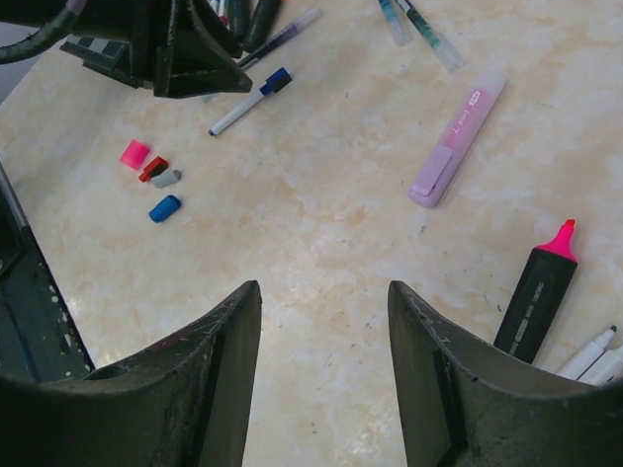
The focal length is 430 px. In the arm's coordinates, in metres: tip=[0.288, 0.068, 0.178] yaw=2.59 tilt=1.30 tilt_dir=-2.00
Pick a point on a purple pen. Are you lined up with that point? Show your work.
Purple pen: at (457, 140)
Going straight down, the gripper lands at: (426, 353)
Offset right in the image: about 0.040 m
Offset up in the image: about 0.151 m
Image right, in the arm's axes = (cos(yaw), sin(yaw)) = (cos(2.59), sin(2.59)) = (-0.852, 0.524)
Image up, in the arm's axes = (-sin(yaw), cos(yaw)) = (-0.524, -0.852)
Move = offset right * image right + offset up * image up = 0.040 * (-0.852, 0.524) + 0.151 * (-0.524, -0.852) = (-0.113, -0.108) m
Target = tip + move = (0.288, 0.068) + (-0.113, -0.108) = (0.175, -0.040) m
Distance to move = sqrt((-0.113)^2 + (-0.108)^2) = 0.156 m
Lined up (within 0.02 m)? 0.156 >= 0.02, so no
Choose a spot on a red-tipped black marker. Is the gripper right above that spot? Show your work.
Red-tipped black marker: at (553, 264)
Going straight down, the gripper lands at: (426, 353)
Offset right in the image: about 0.087 m
Offset up in the image: about 0.046 m
Image right, in the arm's axes = (cos(yaw), sin(yaw)) = (cos(2.59), sin(2.59)) = (-0.852, 0.524)
Image up, in the arm's axes = (-sin(yaw), cos(yaw)) = (-0.524, -0.852)
Move = offset right * image right + offset up * image up = 0.087 * (-0.852, 0.524) + 0.046 * (-0.524, -0.852) = (-0.098, 0.006) m
Target = tip + move = (0.288, 0.068) + (-0.098, 0.006) = (0.190, 0.074) m
Distance to move = sqrt((-0.098)^2 + 0.006^2) = 0.098 m
Lined up (within 0.02 m)? 0.098 >= 0.02, so no
